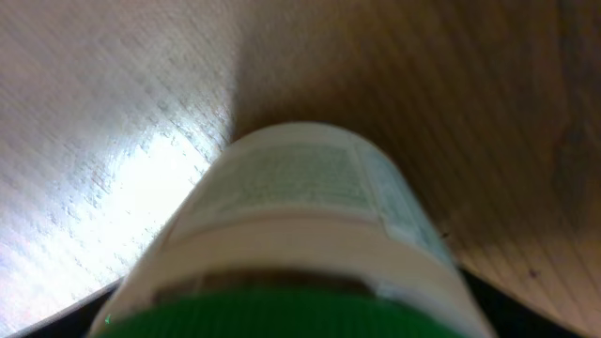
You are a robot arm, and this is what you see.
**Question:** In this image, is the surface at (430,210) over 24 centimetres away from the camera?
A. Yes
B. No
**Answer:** B

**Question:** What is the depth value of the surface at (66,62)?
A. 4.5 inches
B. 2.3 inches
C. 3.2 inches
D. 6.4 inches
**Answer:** C

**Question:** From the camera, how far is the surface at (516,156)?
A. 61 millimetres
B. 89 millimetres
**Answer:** B

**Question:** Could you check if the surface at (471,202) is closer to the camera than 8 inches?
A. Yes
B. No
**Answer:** A

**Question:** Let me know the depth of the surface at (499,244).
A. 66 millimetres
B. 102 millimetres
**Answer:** B

